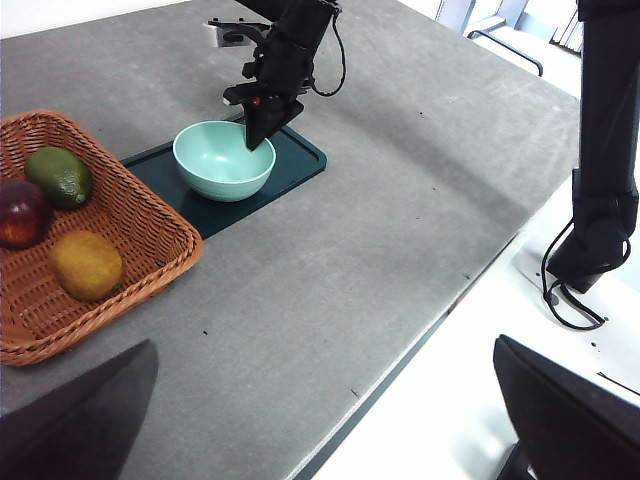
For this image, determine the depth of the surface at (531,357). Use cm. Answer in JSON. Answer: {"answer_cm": 10.6}
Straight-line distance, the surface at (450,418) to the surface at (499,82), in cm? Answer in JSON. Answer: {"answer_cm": 74.4}
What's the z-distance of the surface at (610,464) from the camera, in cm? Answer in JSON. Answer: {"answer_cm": 7.8}
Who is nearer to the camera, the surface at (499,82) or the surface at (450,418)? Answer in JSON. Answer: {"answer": "surface at (450,418)"}
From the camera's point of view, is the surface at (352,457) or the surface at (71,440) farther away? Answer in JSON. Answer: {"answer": "surface at (352,457)"}
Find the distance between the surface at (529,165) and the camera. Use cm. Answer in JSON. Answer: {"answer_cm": 76.0}
